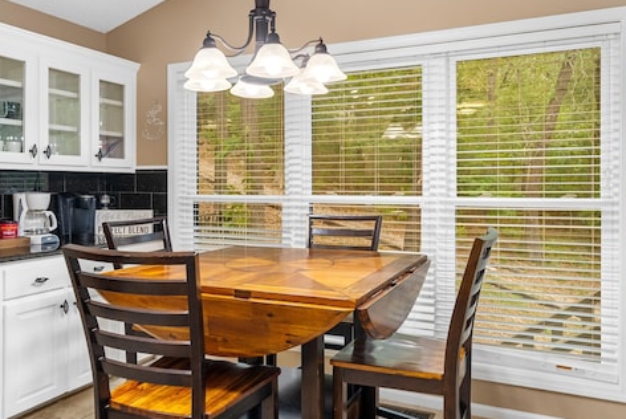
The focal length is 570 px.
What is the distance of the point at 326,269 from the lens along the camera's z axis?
7.36 ft

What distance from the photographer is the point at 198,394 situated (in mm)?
1643

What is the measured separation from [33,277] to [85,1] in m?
1.75

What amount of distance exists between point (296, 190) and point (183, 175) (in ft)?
2.84

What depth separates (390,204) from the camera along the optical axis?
3.22 metres

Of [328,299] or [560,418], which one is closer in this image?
[328,299]

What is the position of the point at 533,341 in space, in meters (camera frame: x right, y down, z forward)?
(1.11, 0.66, 2.92)

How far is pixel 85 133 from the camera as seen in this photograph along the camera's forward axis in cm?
345

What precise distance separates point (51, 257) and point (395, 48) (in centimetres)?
216

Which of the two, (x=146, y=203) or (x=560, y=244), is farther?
(x=146, y=203)

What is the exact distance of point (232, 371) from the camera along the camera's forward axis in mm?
1966

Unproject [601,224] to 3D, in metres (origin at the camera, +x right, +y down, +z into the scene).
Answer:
(1.38, 0.07, 2.76)

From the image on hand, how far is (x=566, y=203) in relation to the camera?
9.22ft

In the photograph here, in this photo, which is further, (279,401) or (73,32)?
(73,32)

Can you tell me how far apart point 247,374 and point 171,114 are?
2.32 m

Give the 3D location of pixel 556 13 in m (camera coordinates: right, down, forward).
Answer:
(1.18, -0.95, 2.74)

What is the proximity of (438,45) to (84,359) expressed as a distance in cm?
259

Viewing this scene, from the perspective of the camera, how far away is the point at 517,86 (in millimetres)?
2887

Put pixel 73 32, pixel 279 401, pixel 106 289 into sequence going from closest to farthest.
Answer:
1. pixel 106 289
2. pixel 279 401
3. pixel 73 32

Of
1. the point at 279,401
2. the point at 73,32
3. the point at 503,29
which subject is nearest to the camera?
the point at 279,401

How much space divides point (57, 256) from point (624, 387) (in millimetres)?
2880

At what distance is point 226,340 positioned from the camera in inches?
75.1

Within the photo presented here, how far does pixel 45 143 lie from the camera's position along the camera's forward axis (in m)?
3.17
